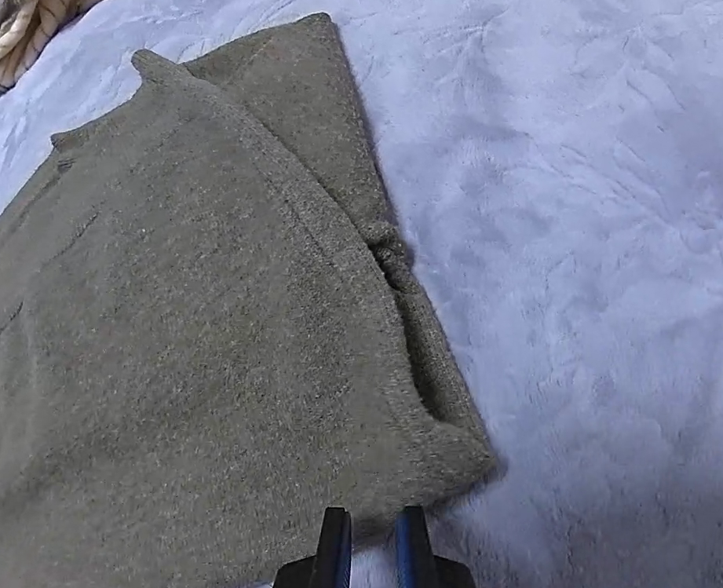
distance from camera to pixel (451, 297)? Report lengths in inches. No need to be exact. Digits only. 6
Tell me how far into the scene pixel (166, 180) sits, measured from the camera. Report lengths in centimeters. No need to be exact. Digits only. 22
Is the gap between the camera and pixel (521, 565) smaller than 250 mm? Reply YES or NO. YES.
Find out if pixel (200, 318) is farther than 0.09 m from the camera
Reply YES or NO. YES.
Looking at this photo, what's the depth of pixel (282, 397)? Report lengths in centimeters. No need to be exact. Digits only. 16
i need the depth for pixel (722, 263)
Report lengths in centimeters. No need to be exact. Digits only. 12
